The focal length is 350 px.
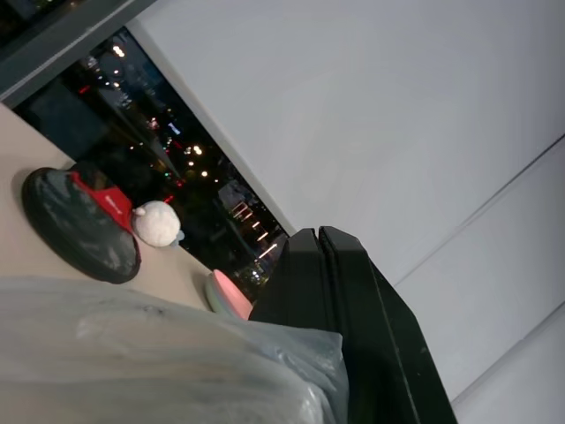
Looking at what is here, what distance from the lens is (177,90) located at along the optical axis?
0.843 m

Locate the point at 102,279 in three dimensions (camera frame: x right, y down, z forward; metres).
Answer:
(-0.214, 0.078, 0.406)

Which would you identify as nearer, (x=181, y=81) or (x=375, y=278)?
(x=375, y=278)

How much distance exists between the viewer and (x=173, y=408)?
0.063 metres

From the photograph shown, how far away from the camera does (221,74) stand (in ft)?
2.763

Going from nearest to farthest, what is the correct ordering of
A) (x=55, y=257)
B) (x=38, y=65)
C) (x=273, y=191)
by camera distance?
1. (x=55, y=257)
2. (x=38, y=65)
3. (x=273, y=191)

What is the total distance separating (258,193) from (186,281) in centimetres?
42.3

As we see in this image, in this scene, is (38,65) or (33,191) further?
(38,65)

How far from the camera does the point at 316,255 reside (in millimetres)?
79

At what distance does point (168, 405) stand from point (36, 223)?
0.386 metres

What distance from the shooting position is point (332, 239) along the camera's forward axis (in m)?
0.085

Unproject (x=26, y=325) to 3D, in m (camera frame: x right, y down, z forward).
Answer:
(-0.056, 0.024, 0.074)

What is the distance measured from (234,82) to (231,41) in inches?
3.61

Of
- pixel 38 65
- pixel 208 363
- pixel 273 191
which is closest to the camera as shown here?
pixel 208 363

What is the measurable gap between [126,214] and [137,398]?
22.30 inches

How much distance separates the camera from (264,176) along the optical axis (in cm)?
98.7

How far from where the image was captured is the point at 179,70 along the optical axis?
0.816 metres

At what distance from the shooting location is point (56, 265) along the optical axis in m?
0.351

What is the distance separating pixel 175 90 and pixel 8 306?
86.8 centimetres

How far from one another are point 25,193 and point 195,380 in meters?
0.413

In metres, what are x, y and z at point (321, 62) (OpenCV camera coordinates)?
(0.095, -0.391, 0.895)

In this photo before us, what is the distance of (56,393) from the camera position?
62mm

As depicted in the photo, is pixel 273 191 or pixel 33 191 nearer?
pixel 33 191
